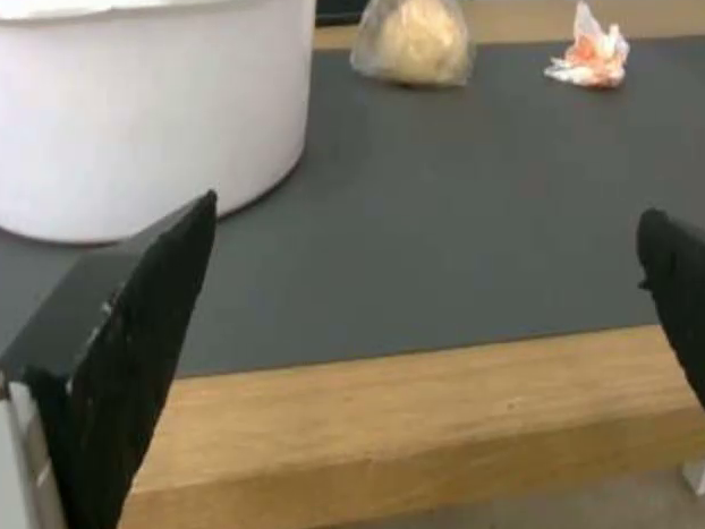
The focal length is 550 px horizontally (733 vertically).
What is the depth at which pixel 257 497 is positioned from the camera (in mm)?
176

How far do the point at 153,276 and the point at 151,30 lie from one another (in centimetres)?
14.4

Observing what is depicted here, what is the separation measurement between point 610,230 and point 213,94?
197mm

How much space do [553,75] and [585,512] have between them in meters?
0.869

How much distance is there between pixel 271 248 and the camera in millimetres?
262

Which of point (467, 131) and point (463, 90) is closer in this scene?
point (467, 131)

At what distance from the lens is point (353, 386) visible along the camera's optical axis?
19.6 centimetres

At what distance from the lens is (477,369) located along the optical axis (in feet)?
0.659

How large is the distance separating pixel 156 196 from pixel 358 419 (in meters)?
0.128

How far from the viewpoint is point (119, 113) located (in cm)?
22.9

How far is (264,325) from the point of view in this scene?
22.1 cm

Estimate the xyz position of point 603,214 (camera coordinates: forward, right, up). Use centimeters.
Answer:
(28.1, 13.1, 2.0)

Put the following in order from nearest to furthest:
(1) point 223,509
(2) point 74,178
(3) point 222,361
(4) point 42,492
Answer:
(4) point 42,492 < (1) point 223,509 < (3) point 222,361 < (2) point 74,178

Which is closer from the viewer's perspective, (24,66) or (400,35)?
(24,66)

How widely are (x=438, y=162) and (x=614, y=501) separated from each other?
39.78 inches

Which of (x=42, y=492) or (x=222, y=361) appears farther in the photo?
(x=222, y=361)

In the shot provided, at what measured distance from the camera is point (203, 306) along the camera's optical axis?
230mm

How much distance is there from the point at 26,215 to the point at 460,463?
20.5cm

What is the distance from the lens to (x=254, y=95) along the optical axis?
0.262 m

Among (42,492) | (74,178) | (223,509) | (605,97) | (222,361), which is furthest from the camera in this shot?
(605,97)

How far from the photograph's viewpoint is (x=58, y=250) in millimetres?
261

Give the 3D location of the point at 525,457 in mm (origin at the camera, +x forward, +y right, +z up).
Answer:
(184, 58, -48)

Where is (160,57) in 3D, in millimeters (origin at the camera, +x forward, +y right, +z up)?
(225, -78, 63)
